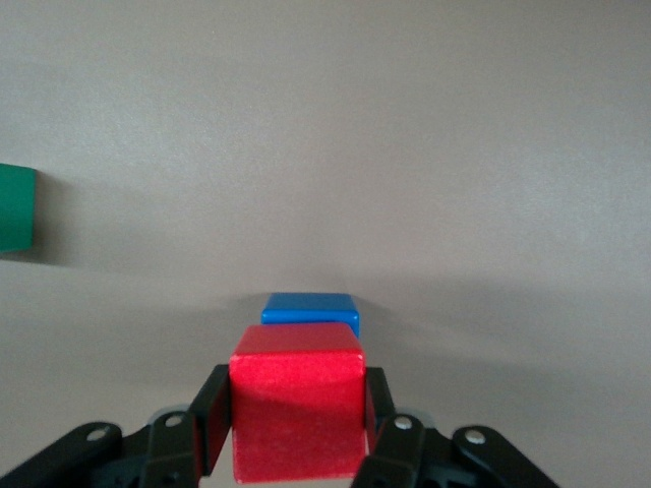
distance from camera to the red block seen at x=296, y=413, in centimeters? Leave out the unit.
14.4
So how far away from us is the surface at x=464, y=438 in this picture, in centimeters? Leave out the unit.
10.6
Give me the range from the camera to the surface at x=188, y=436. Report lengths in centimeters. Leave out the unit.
10.8
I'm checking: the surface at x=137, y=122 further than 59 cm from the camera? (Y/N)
N
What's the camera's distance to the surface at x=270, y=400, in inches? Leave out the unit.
5.7
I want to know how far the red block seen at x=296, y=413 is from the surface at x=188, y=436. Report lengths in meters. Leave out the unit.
0.046
